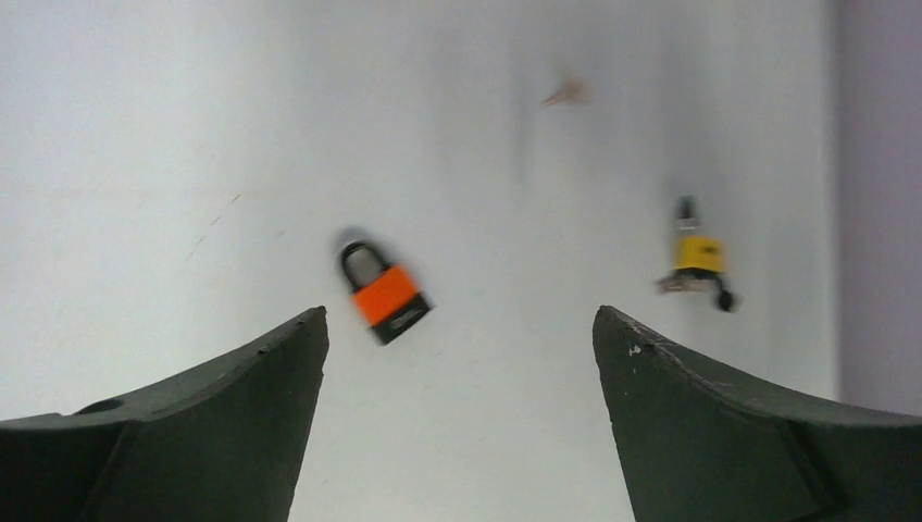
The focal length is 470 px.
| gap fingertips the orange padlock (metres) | 0.186 |
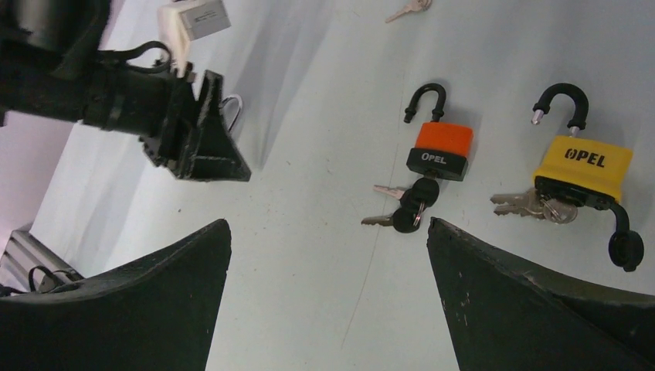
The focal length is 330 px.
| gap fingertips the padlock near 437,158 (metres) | 0.146 |
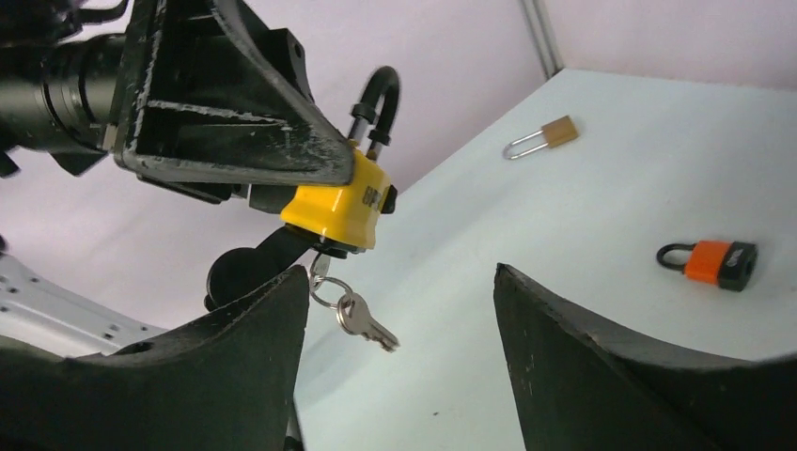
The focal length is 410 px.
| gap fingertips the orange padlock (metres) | 0.341 |
